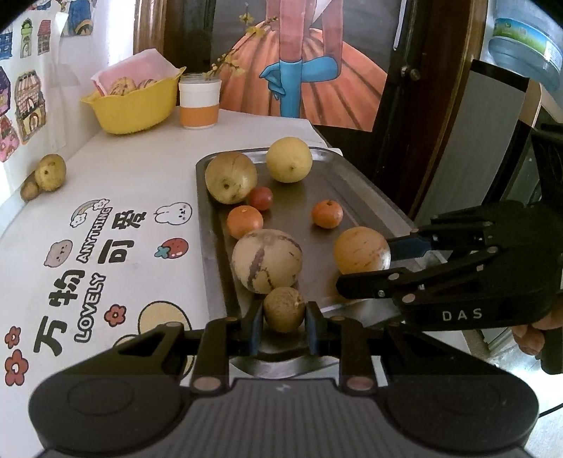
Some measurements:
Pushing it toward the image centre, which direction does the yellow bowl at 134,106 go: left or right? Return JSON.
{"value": "right"}
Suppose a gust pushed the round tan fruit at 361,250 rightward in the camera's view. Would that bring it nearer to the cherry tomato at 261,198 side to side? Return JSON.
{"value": "no"}
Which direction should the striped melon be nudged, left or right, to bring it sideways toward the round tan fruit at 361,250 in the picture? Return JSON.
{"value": "right"}
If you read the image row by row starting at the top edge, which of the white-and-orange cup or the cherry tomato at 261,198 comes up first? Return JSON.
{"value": "the white-and-orange cup"}
